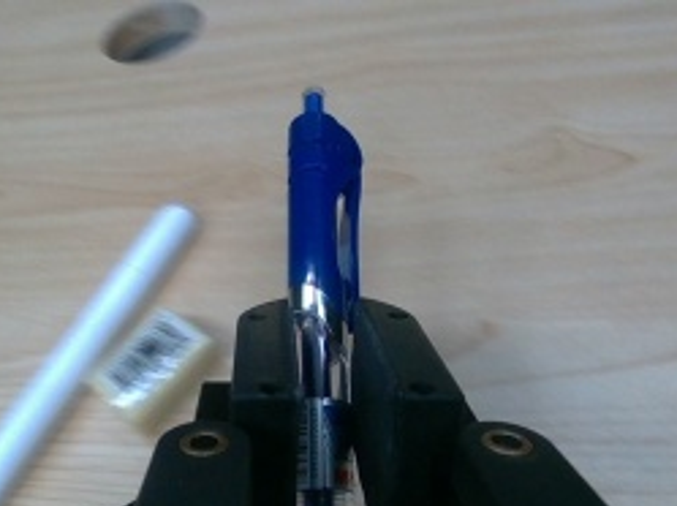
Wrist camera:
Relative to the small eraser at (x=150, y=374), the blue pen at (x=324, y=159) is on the right in the image.
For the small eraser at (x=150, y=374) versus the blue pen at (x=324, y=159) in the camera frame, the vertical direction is down.
